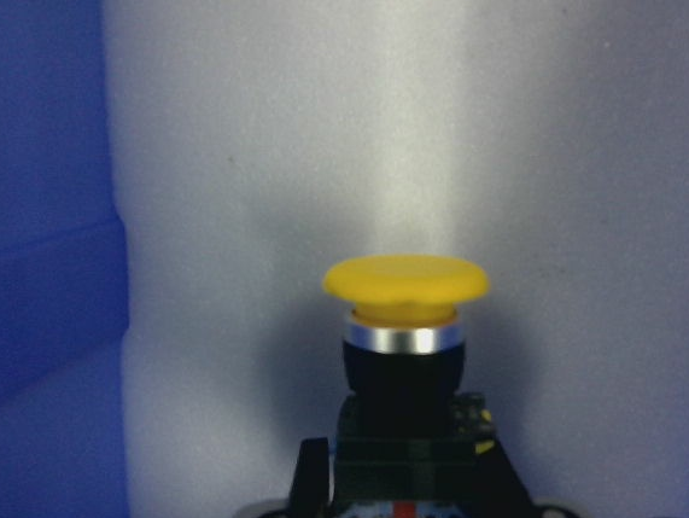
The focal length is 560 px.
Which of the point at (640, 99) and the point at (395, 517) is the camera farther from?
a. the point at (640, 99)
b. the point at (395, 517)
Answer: a.
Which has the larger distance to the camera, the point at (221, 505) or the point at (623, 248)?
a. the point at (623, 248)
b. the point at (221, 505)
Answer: b.
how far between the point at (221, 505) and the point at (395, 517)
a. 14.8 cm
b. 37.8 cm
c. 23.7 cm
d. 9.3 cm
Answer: d.
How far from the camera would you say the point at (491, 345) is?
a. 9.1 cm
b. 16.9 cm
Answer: b.
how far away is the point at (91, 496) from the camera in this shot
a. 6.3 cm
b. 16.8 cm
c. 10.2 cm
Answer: b.
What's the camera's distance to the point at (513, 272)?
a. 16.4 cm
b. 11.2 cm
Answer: a.
